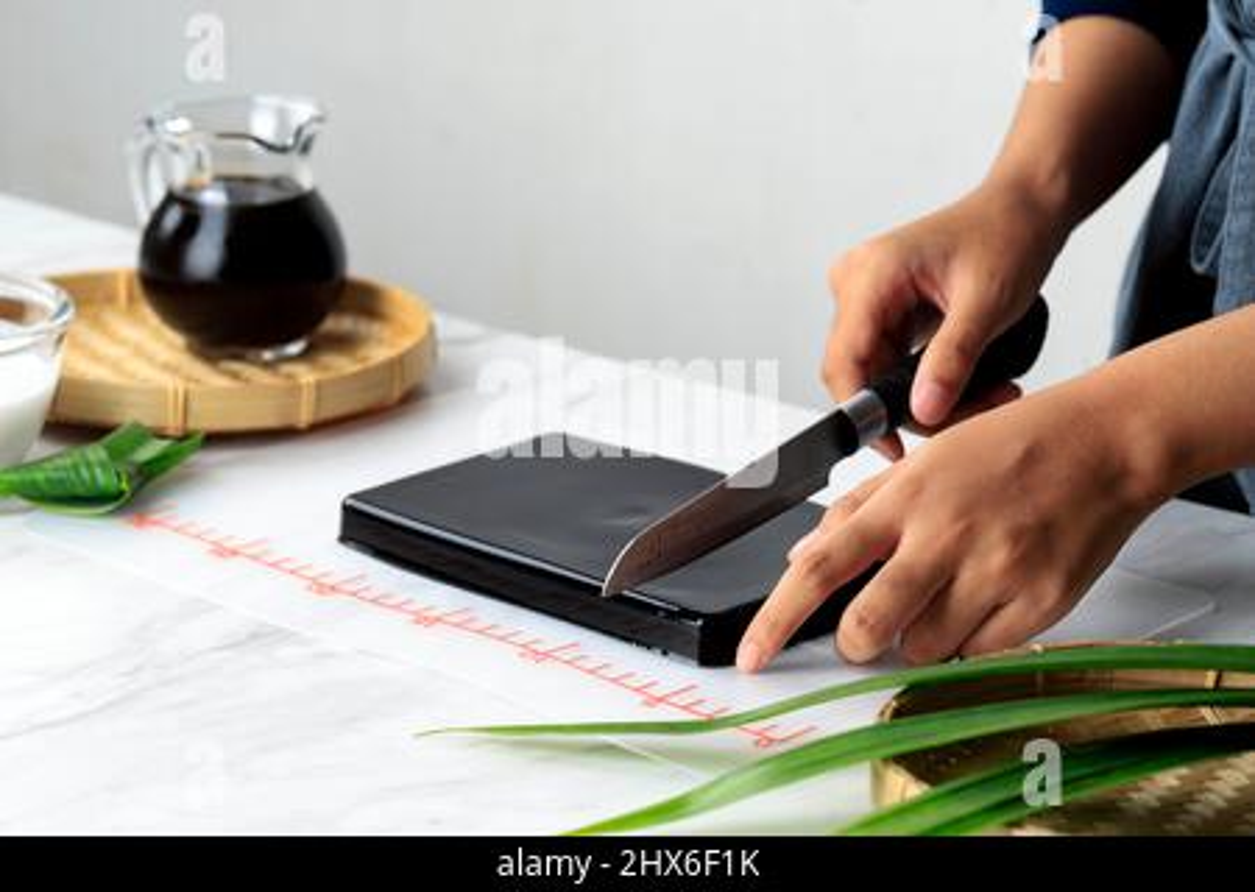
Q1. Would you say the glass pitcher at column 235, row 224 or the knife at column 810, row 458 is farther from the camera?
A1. glass pitcher

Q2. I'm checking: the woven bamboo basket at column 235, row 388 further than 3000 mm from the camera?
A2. No

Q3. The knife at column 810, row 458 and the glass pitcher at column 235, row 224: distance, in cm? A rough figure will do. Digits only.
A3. 40

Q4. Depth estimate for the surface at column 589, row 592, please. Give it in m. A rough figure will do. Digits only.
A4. 1.44

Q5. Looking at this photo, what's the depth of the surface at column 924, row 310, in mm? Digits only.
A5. 1674

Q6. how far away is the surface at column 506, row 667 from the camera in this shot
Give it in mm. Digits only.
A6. 1412

